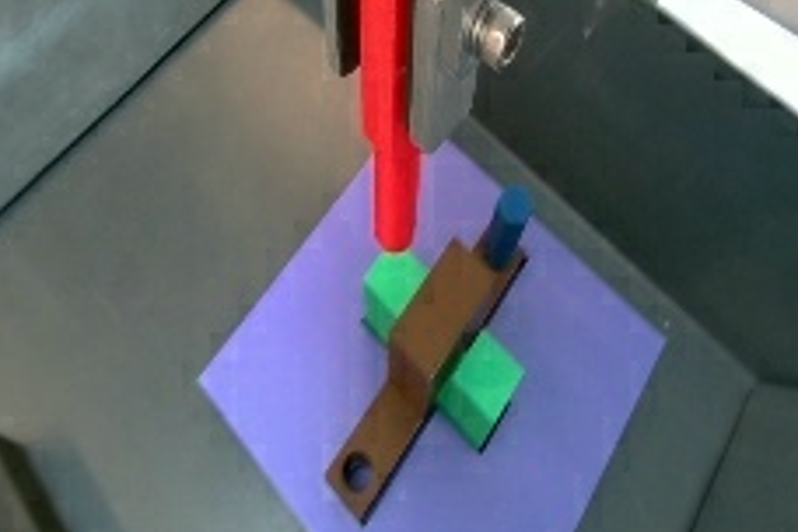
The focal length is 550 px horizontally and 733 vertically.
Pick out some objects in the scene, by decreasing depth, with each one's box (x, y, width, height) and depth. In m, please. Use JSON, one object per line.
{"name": "blue peg", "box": [483, 186, 49, 84], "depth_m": 0.342}
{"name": "green block", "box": [364, 252, 161, 196], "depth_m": 0.315}
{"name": "brown bracket", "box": [326, 242, 199, 280], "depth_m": 0.307}

